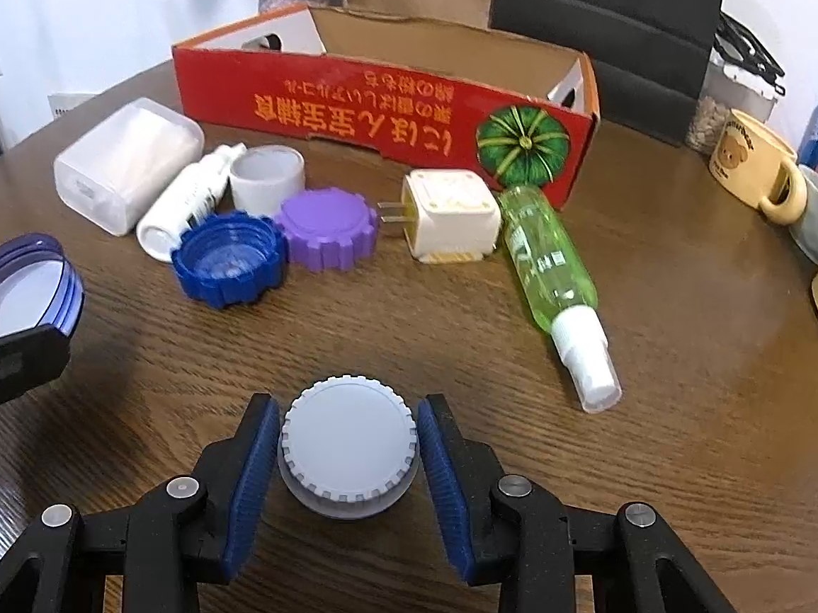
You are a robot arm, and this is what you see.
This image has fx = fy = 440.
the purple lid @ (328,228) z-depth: 210 mm
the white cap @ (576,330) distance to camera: 159 mm
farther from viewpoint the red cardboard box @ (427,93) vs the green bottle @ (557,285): The red cardboard box
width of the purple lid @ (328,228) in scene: 47 mm
